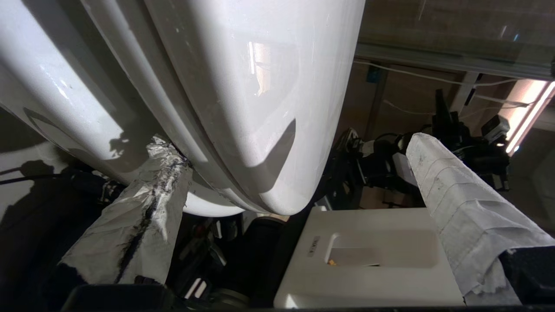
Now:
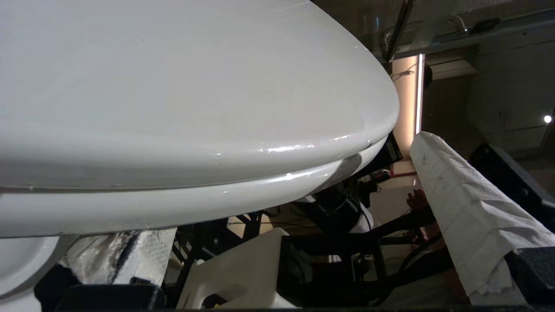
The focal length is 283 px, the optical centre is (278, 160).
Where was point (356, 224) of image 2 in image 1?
hidden
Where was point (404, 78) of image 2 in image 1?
[514, 110]
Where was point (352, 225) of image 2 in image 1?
hidden
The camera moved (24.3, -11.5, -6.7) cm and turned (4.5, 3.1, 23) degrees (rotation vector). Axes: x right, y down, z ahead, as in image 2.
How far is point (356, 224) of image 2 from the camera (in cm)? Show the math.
Match in image 1: hidden, so can't triangulate
Depth: about 73.3 cm
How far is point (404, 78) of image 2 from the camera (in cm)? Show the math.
Match in image 1: (514, 110)
Lens distortion: small
Corrected for the turn = (514, 110) rotated by (-4.5, -3.1, -23) degrees = (454, 54)
Disparity in x = 454 - 404 = 50 px
Pixels from centre = 454 - 278 = 176 px
Depth = (focal length * move right - pixels from centre * move ahead) / disparity = (283 * 24.3 - 176 * (-6.7)) / 50 = (6876.9 - (-1179.2)) / 50 = 8056.1 / 50 = 161.1 cm
